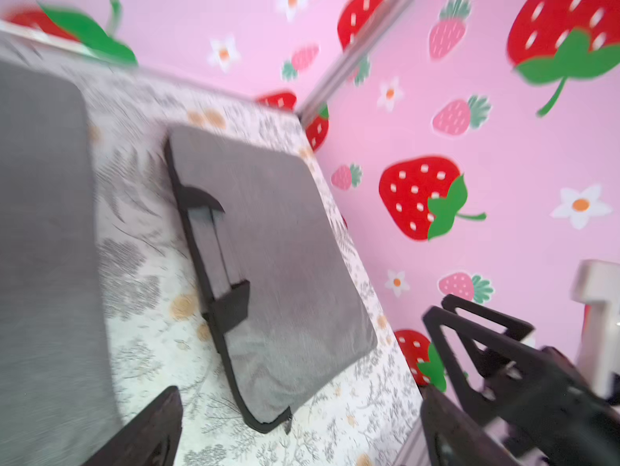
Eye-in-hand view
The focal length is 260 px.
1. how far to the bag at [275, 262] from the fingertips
30.6 cm
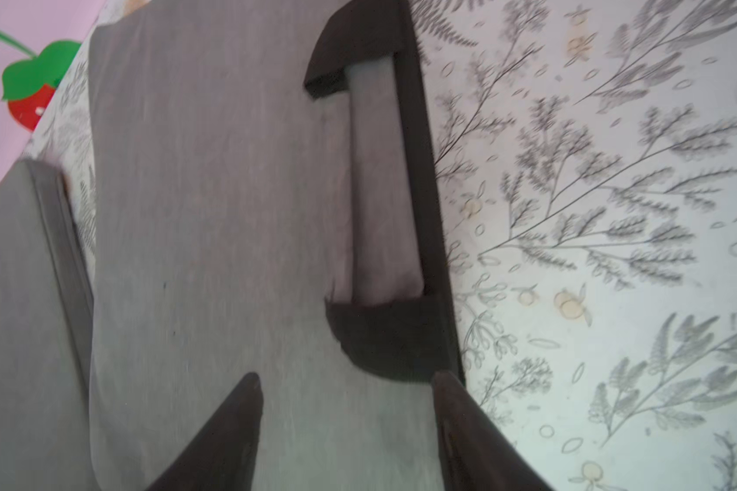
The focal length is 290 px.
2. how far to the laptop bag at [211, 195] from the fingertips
15.7 cm
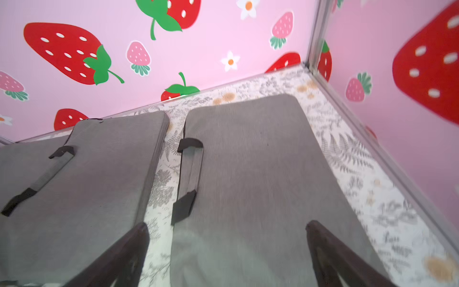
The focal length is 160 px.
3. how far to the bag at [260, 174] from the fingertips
23.7 cm
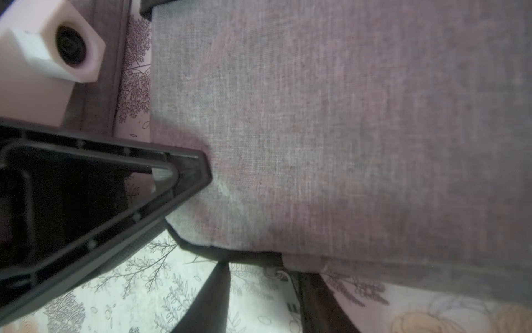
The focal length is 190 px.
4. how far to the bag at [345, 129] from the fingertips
7.4 cm
